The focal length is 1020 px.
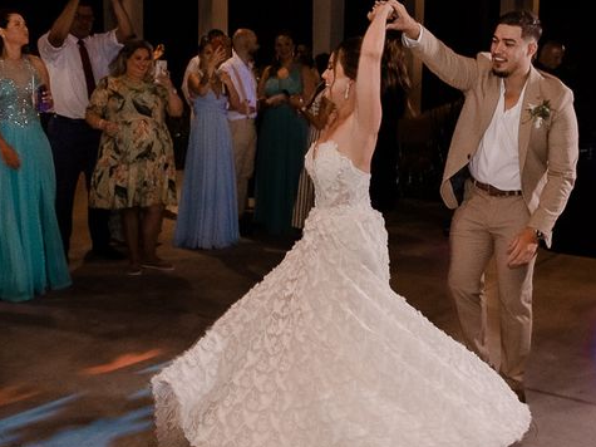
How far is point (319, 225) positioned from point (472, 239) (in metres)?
0.95

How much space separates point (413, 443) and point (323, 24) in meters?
11.0

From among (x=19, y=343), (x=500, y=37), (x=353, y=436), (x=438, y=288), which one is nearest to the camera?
(x=353, y=436)

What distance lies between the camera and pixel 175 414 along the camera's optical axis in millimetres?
3688

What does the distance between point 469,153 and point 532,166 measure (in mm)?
262

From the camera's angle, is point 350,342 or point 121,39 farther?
point 121,39

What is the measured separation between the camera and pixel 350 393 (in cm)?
337

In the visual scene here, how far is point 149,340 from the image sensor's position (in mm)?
5347

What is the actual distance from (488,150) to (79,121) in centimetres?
370

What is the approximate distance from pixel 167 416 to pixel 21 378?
1320 mm

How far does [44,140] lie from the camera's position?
243 inches

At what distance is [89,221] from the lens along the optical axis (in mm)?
7337

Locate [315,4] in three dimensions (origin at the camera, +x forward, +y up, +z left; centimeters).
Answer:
(1386, 299, -24)

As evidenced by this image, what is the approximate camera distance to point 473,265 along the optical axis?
431 centimetres

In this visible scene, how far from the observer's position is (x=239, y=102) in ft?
26.0

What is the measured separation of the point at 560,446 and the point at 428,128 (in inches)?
260

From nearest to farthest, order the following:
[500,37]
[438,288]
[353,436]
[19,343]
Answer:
[353,436] < [500,37] < [19,343] < [438,288]

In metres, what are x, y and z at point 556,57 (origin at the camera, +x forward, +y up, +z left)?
(7.58, 1.25, -1.94)

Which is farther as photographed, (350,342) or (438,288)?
(438,288)

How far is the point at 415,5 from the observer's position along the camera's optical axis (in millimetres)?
15454

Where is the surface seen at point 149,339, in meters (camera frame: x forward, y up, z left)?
(5.37, -0.61, 0.78)

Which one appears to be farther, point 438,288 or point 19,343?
point 438,288

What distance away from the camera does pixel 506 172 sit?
4.18 metres
